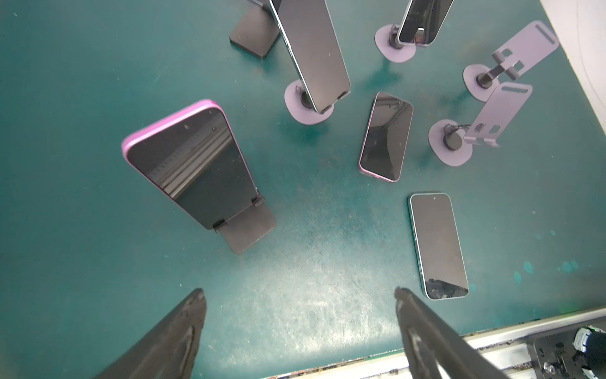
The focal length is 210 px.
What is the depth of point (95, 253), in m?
0.269
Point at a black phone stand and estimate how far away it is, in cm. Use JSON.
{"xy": [251, 230], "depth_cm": 29.5}
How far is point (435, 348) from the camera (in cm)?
7.0
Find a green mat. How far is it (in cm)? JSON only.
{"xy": [98, 82], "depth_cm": 32.4}
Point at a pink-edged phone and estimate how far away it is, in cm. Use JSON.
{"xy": [190, 164], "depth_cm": 17.2}
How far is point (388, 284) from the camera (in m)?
0.310
